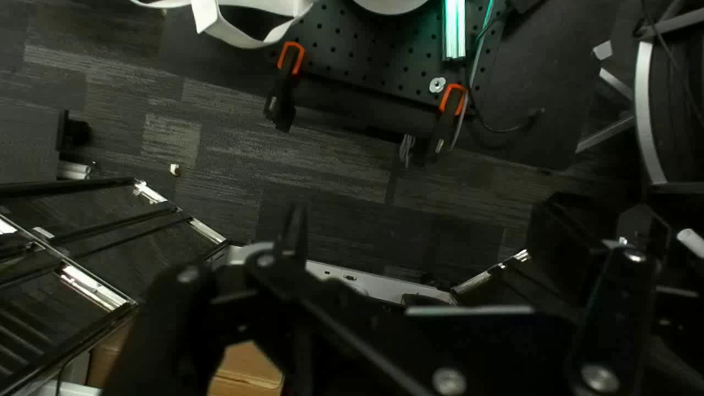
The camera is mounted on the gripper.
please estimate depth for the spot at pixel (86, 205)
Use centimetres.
99.0 centimetres.
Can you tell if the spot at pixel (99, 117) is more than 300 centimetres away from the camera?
No.
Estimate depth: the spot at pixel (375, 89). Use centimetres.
50.1 centimetres.
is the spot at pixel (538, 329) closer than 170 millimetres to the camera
Yes.
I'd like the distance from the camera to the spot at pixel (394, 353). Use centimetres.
7.2 centimetres.
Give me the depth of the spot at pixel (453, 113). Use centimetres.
49.7 centimetres.
